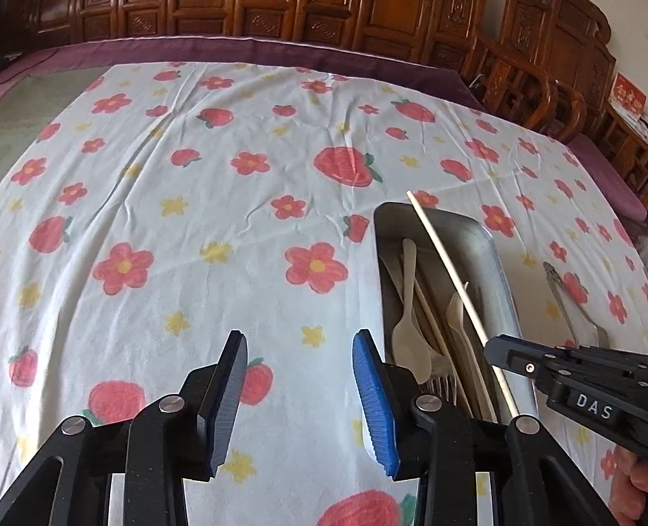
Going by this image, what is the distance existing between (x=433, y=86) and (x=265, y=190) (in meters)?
0.880

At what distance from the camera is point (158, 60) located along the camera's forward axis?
78.1 cm

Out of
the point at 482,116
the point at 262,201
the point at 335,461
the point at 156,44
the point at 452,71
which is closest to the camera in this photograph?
the point at 335,461

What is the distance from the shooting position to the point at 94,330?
21.9cm

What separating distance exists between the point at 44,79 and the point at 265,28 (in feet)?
2.635

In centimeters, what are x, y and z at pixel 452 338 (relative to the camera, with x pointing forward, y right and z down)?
(27.3, 11.2, 6.5)

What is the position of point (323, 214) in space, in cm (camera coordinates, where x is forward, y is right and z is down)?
(34.0, 0.0, -4.9)

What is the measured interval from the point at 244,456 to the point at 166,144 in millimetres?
356

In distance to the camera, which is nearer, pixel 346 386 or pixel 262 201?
pixel 346 386

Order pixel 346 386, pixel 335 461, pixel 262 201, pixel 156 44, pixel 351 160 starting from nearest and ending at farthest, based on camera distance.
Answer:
pixel 335 461, pixel 346 386, pixel 262 201, pixel 351 160, pixel 156 44

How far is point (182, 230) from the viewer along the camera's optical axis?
295 millimetres

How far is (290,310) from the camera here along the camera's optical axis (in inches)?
10.57

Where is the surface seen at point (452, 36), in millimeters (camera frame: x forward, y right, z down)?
(1009, 506, -854)

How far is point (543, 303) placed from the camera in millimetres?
330

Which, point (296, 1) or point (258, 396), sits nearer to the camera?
point (258, 396)

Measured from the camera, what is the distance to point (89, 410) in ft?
0.597

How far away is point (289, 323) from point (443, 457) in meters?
0.207

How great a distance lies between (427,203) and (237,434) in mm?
317

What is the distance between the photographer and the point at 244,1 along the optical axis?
917 mm

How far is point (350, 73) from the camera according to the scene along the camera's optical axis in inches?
34.42

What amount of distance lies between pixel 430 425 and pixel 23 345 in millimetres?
298

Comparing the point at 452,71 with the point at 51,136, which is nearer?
the point at 51,136

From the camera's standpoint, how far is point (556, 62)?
1.021 m
